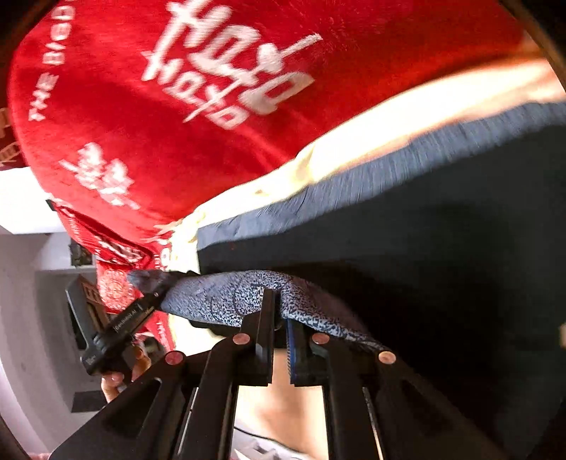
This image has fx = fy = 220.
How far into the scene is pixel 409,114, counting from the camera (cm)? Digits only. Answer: 14.3
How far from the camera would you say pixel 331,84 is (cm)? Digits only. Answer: 15.0
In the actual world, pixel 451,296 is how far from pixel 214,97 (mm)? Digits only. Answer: 271
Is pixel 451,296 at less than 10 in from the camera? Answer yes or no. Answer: yes
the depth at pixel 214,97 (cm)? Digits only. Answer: 17.4
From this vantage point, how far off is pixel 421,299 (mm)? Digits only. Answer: 136
